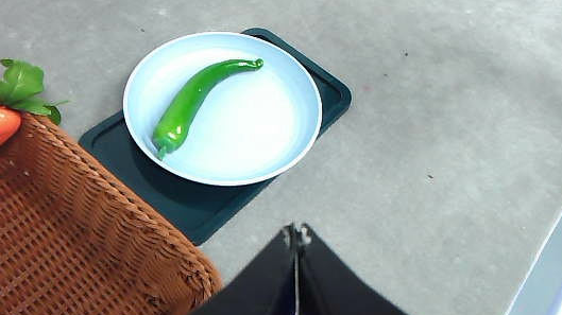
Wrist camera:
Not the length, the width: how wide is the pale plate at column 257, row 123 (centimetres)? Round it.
20 cm.
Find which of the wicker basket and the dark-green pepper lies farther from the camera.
The dark-green pepper.
